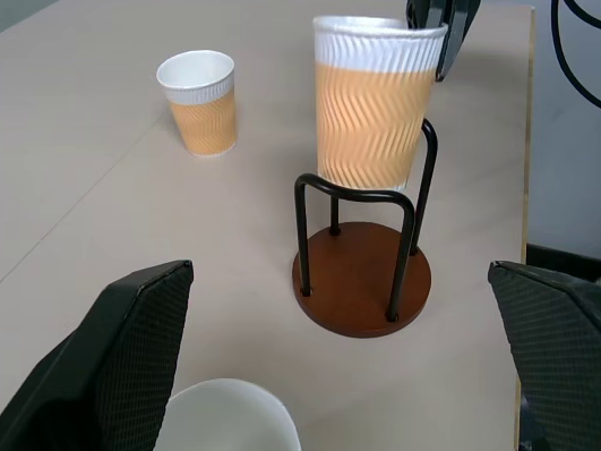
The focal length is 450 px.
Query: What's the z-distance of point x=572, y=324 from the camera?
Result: Roughly 2.9 inches
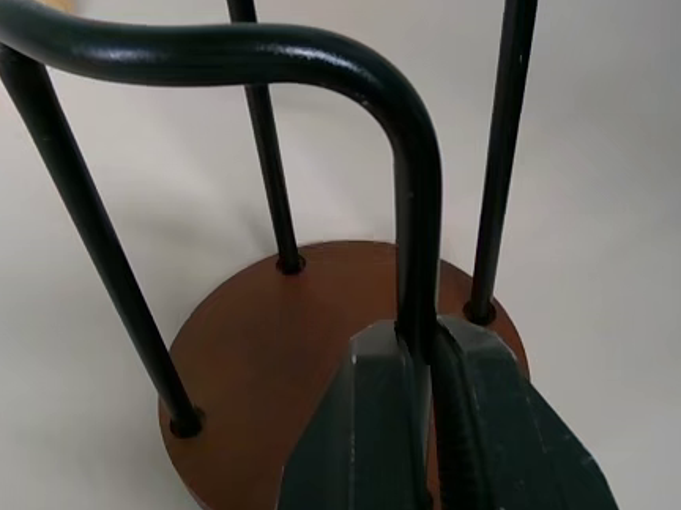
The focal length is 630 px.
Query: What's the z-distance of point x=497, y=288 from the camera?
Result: Roughly 8.3 inches
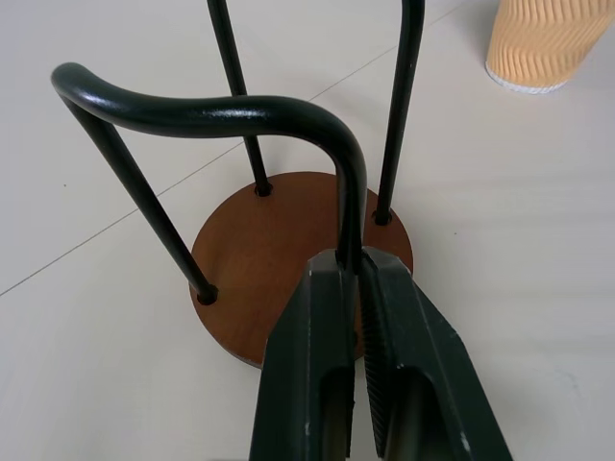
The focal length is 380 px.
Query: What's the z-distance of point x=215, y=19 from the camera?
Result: Roughly 4.8 inches
